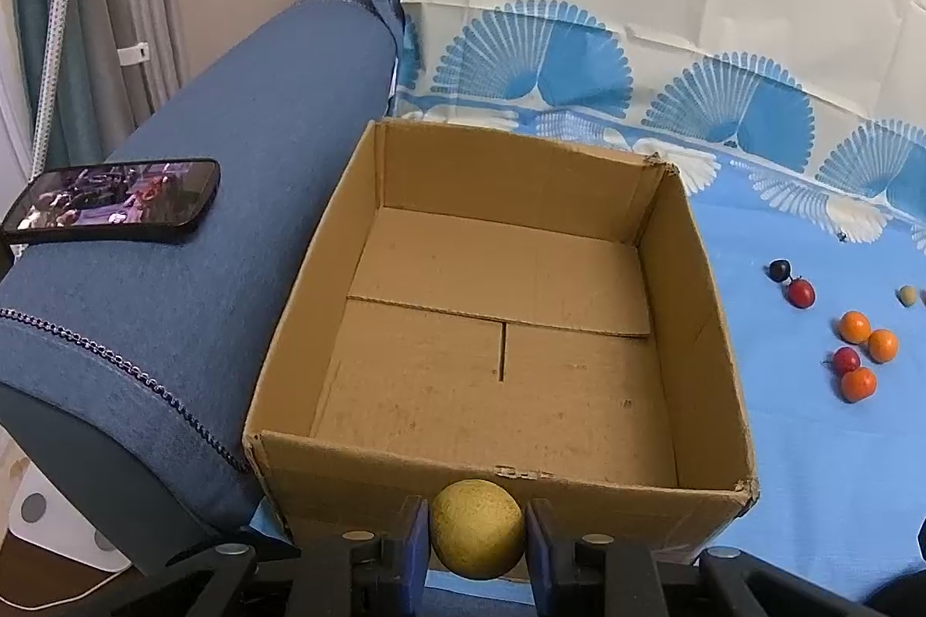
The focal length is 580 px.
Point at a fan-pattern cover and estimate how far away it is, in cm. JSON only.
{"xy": [731, 47], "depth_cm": 64.4}
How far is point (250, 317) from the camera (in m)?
0.359
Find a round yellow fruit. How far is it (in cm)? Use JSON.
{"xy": [475, 527], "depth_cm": 13.4}
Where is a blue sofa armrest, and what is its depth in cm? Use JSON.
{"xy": [186, 288], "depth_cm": 31.6}
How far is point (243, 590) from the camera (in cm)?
8.5
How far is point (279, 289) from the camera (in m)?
0.396
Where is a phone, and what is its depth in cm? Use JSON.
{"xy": [112, 202], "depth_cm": 31.2}
